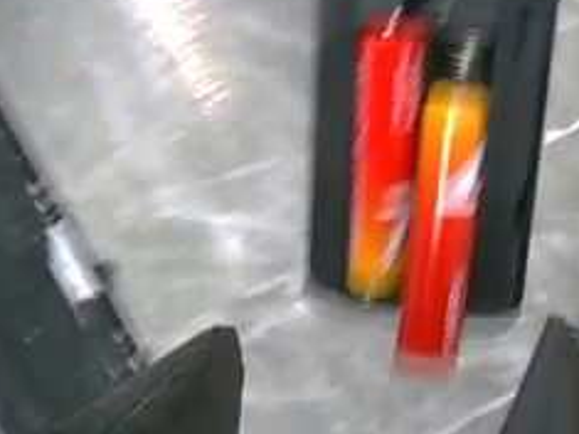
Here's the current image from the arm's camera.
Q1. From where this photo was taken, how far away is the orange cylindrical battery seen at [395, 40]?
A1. 14.7 cm

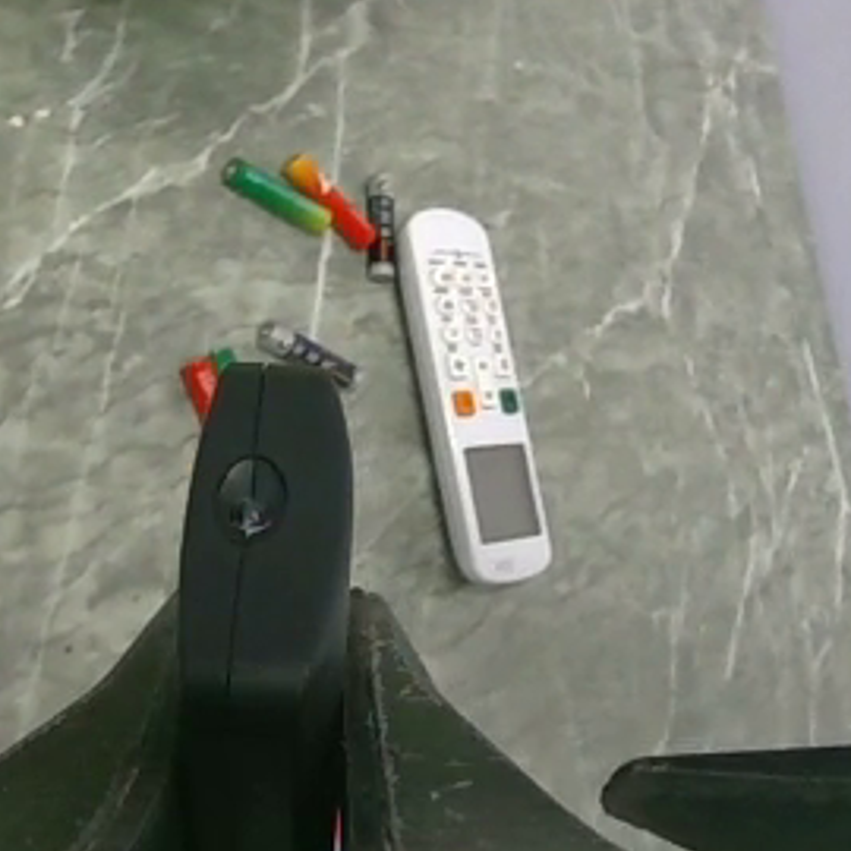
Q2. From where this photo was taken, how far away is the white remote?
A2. 46.3 cm

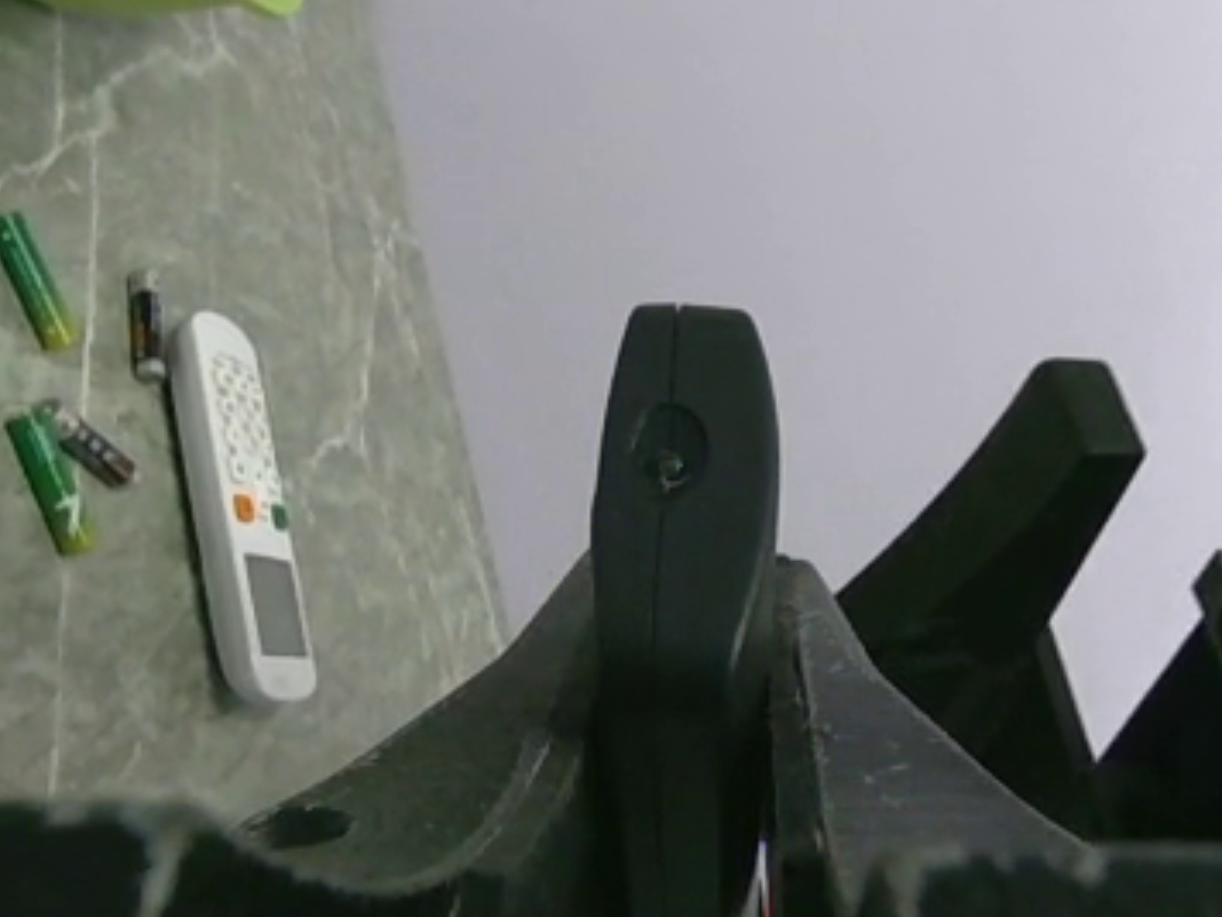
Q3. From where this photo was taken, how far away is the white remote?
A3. 46.6 cm

